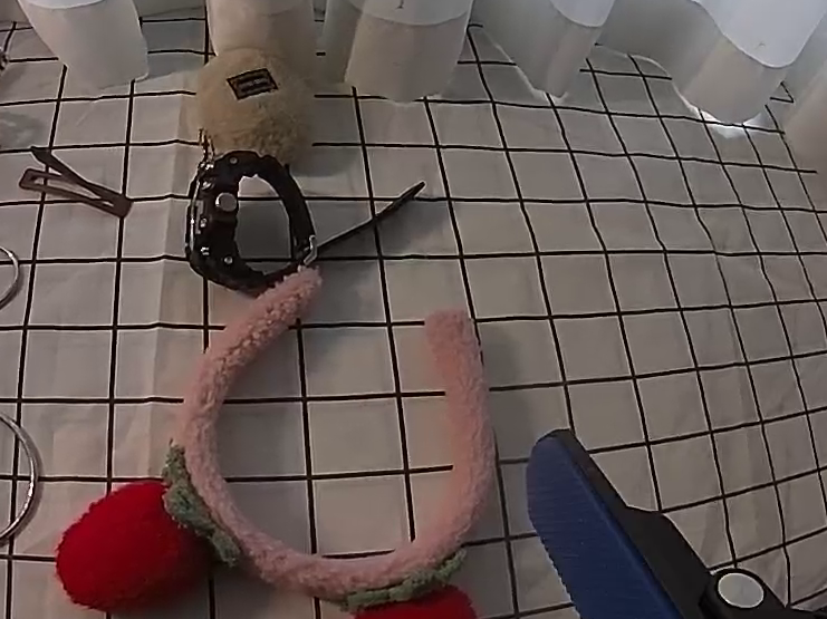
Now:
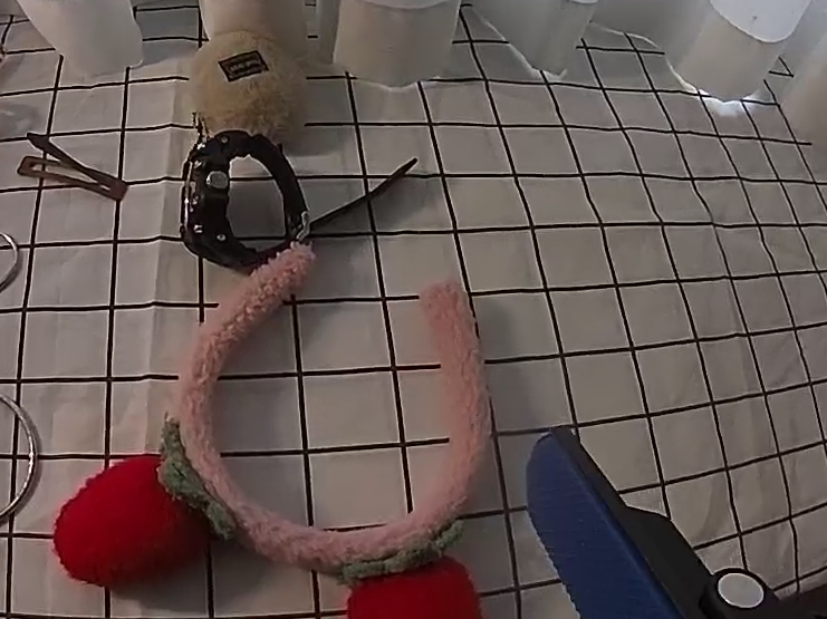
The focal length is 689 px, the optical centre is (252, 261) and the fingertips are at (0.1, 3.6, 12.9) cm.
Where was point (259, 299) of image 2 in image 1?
[265, 324]
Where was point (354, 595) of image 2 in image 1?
out of view
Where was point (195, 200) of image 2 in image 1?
[203, 221]
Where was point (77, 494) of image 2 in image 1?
[80, 519]
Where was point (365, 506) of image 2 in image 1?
[367, 532]
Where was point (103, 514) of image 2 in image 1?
[106, 539]
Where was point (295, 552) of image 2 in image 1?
[299, 580]
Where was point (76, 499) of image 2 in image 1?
[79, 523]
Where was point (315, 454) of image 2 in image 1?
[318, 480]
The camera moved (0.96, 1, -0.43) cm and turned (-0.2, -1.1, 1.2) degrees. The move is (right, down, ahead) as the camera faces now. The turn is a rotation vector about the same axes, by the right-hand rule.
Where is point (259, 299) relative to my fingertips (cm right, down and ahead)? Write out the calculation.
In image 1: (265, 324)
Lens distortion: small
Corrected for the turn = (265, 324) rotated by (0.2, 1.1, -1.2) degrees = (280, 321)
Shift in y = 321 − 299 = 22 px
Pixels from centre = 321 − 261 = 60 px
Depth = (focal length × move down − pixels from centre × move ahead) / shift = (689 × 1 − 60 × (-0.43)) / 22 = (689 − (-25.8)) / 22 = 714.8 / 22 = 32.5 cm
Right of the camera = (x − centre x) × depth / focal length = (259 − 252) × 32.5 / 689 = 0.3 cm
Down from the camera = (y − centre y) × depth / focal length = (299 − 261) × 32.5 / 689 = 1.8 cm
From the fingertips = (right, down, depth) − fingertips = (0.3, 1.8, 32.5) − (0.1, 3.6, 12.9) = (0.2, -1.8, 19.6) cm
Would closing now pinch that exact spot? no
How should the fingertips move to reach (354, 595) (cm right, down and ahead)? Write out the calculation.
In image 1: out of view, so can't triangulate
Depth ≈ 26.6 cm
Right of the camera ≈ 4.3 cm
Down from the camera ≈ 14.2 cm
From the fingertips = (right, down, depth) − fingertips = (4.3, 14.2, 26.6) − (0.1, 3.6, 12.9) = (4.2, 10.6, 13.7) cm
Would closing now pinch that exact spot? no
